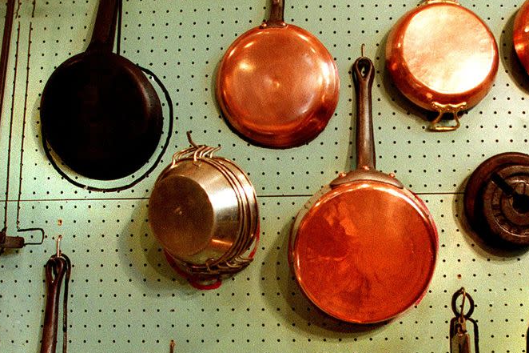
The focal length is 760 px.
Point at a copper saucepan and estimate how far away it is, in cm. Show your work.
Position in the image: (363, 234)
Opposite edges: (363, 323), (365, 56)
Size in the image = √((365 − 363)² + (323 − 56)²) = 267 px
True size ≈ 43.7 cm
Depth = focal length × true size ÷ size in the image = 760 × 43.7 ÷ 267 = 124.4 cm
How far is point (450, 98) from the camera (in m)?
1.29
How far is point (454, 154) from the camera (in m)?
1.33
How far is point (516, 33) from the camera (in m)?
1.34
